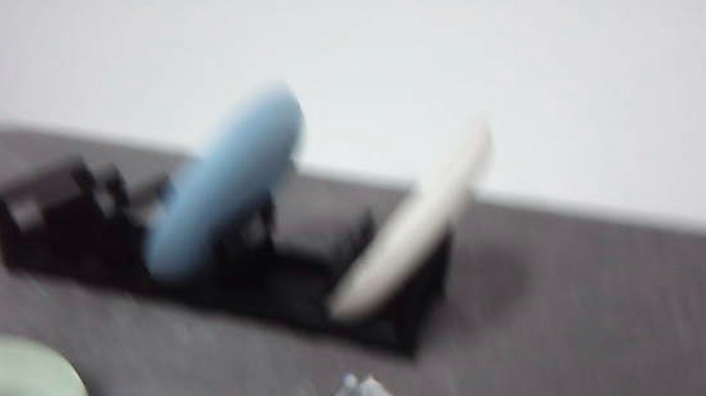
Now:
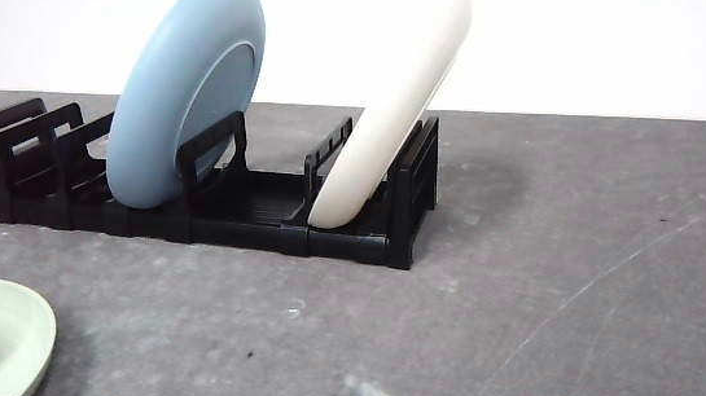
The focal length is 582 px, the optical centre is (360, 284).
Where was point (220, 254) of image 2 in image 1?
[238, 328]
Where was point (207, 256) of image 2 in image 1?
[227, 332]
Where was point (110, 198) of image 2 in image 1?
[143, 267]
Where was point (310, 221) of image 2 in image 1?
[324, 307]
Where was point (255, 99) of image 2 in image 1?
hidden
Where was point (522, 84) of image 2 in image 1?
[531, 176]
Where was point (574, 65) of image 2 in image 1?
[581, 163]
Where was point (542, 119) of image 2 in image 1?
[548, 210]
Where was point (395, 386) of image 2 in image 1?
out of view
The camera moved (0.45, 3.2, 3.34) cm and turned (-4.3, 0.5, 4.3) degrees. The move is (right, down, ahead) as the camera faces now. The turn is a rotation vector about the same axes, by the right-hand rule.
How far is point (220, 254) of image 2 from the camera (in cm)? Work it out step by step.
In image 1: (238, 328)
Lens distortion: small
Without the rotation = (238, 328) rotated by (4.3, -0.5, -4.3) degrees = (235, 294)
Parallax in y = 294 - 254 = 40 px
Pixels from centre = 294 - 284 = 10 px
Depth = (focal length * move down - pixels from centre * move ahead) / parallax = (582 * 3.2 - 10 * 3.34) / 40 = (1862.4 - 33.4) / 40 = 1829 / 40 = 45.7 cm
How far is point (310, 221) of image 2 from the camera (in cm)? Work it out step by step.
In image 1: (324, 307)
Lens distortion: small
Without the rotation = (324, 307) rotated by (4.3, -0.5, -4.3) degrees = (319, 266)
Parallax in y = 266 - 221 = 45 px
Pixels from centre = 266 - 284 = -18 px
Depth = (focal length * move down - pixels from centre * move ahead) / parallax = (582 * 3.2 - (-18) * 3.34) / 45 = (1862.4 - (-60.12)) / 45 = 1922.52 / 45 = 42.7 cm
